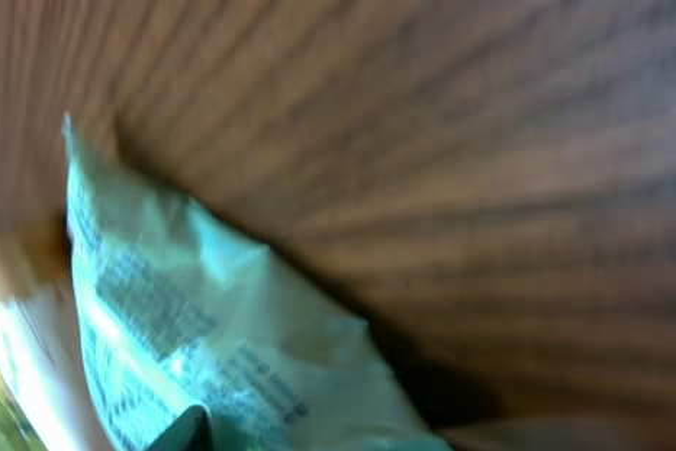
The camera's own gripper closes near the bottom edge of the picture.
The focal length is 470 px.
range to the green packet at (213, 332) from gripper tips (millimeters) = 25
